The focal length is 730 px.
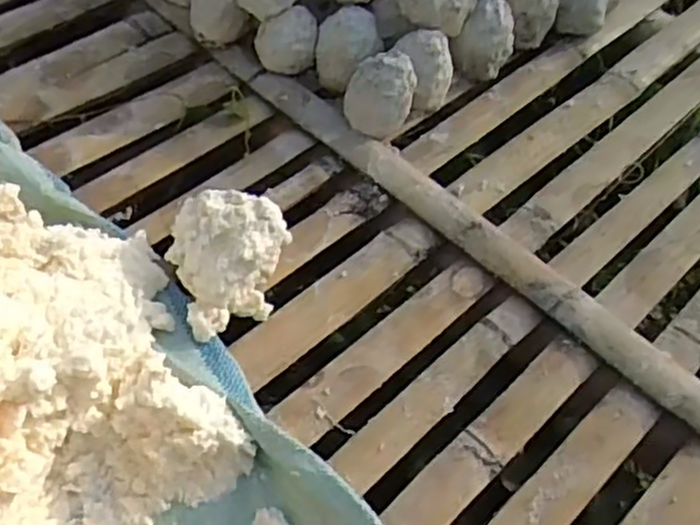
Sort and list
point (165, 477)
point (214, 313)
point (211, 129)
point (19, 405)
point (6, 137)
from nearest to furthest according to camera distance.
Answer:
point (19, 405) → point (165, 477) → point (214, 313) → point (6, 137) → point (211, 129)

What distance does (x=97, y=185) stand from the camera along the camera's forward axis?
710 mm

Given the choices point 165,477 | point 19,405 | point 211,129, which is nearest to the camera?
point 19,405

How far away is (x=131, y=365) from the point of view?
52.8 cm

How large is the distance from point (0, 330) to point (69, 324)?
0.146 feet

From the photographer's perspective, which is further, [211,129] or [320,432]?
[211,129]

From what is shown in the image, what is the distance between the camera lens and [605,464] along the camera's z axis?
1.843 feet

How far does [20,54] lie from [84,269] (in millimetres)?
363

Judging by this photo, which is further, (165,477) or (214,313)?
(214,313)

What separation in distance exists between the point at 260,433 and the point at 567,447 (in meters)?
0.239

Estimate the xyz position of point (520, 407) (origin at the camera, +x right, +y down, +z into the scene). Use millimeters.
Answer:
(137, 117, 593)

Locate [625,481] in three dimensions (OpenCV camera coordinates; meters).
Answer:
(0.208, 0.165, 0.555)

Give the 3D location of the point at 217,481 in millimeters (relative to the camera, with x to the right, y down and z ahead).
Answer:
(-96, 159, 534)

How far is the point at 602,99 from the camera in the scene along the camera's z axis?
0.813 metres

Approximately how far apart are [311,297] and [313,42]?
0.290 m

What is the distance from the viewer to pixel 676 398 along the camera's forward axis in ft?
1.921

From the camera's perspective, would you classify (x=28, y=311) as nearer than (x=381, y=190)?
Yes

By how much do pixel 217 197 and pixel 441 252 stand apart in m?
0.218

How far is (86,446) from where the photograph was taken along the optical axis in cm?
52.4

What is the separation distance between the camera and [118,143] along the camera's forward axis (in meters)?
0.732

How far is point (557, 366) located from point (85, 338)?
372 mm

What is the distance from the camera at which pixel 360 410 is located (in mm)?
587

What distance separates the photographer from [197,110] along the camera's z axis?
762 millimetres
